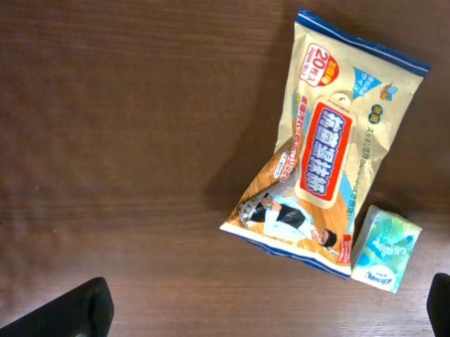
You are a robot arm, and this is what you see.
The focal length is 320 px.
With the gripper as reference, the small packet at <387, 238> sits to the right.
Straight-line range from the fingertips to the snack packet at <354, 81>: 0.256 m.
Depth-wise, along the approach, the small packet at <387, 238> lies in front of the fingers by 0.189 m.
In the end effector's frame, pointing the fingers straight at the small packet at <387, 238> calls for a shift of 0.113 m right and 0.119 m down.
